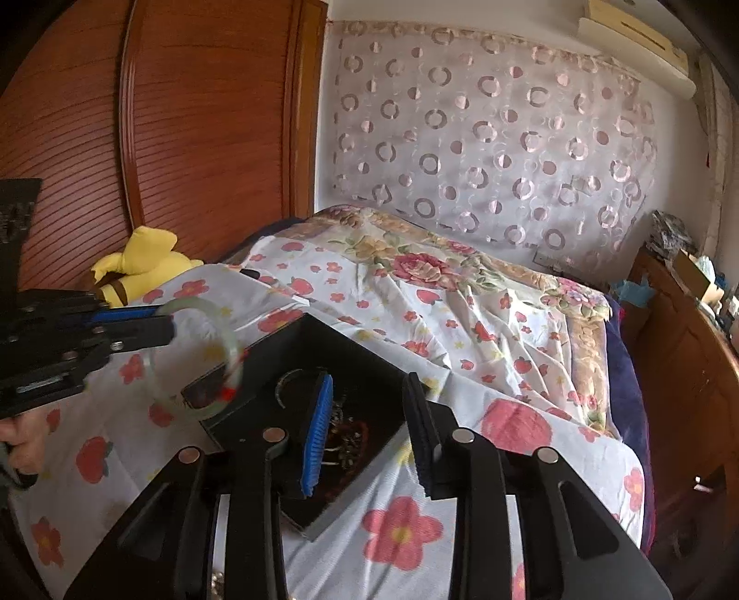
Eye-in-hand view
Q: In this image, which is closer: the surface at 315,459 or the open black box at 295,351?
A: The surface at 315,459.
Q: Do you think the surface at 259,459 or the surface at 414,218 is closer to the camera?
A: The surface at 259,459.
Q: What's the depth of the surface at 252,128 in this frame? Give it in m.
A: 0.85 m.
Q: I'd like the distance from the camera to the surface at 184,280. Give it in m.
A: 0.37 m.
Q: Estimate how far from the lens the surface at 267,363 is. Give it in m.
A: 0.23 m.
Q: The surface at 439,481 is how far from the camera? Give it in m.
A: 0.07 m.
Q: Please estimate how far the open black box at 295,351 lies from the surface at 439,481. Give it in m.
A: 0.20 m.
